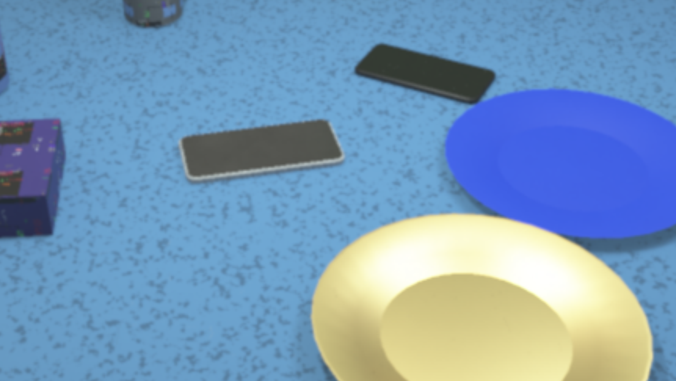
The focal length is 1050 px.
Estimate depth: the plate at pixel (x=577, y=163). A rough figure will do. 106 cm
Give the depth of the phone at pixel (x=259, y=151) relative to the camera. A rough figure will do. 106 cm
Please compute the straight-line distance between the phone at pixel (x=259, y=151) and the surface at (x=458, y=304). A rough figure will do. 28 cm
